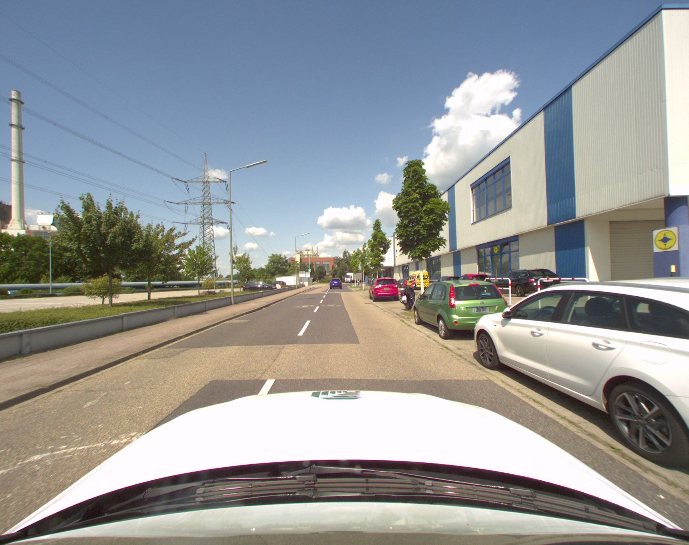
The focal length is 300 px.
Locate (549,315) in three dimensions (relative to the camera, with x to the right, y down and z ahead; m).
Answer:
(2.57, 0.54, 3.91)

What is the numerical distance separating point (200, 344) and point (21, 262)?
317 ft

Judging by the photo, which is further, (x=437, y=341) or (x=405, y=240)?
(x=405, y=240)

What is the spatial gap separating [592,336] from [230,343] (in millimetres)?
6986

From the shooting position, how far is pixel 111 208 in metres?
10.7

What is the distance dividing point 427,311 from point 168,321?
31.5 feet

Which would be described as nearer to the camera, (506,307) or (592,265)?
(506,307)

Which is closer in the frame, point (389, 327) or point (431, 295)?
point (431, 295)

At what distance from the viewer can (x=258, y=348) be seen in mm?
6858

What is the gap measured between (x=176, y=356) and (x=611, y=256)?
18.6 meters

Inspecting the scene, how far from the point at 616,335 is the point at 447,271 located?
3218 centimetres

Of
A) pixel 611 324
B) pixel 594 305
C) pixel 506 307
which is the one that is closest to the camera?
pixel 611 324

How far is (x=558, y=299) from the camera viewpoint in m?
3.80

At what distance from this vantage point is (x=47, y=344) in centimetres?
661

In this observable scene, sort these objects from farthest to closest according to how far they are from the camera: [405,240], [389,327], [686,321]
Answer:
[405,240] → [389,327] → [686,321]

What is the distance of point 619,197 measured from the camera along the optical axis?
506 inches

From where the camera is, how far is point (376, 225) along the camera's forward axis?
2647cm

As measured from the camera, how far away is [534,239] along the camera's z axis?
18.8 metres

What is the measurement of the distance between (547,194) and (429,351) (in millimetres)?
15319

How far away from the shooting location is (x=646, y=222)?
49.6 ft

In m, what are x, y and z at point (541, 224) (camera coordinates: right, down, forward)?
(11.13, -2.68, 17.66)

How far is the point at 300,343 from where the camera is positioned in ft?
23.6

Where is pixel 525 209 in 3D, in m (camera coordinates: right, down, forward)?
(11.08, -3.77, 19.03)
